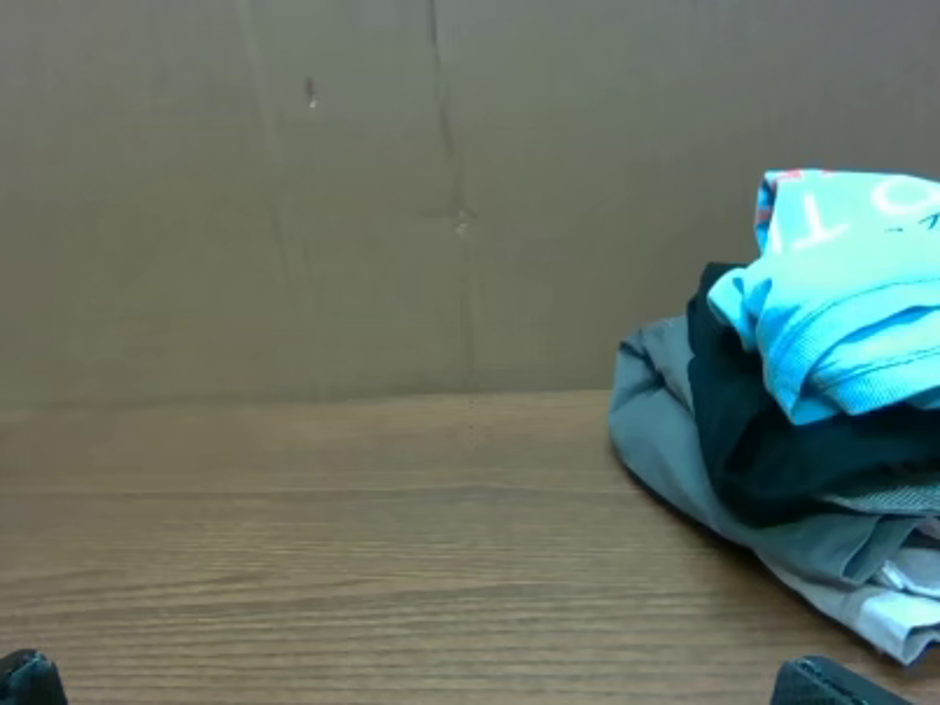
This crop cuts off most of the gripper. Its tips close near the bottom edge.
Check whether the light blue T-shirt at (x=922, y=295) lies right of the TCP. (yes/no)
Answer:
Yes.
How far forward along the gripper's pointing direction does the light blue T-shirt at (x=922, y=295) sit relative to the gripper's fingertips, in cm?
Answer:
24.4 cm more.
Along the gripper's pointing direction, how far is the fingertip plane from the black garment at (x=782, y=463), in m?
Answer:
About 0.223 m.
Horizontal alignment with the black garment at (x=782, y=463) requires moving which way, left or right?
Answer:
Looks like right.
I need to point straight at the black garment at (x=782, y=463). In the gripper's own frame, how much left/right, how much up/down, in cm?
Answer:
Move the gripper 16.0 cm right and 8.5 cm down.
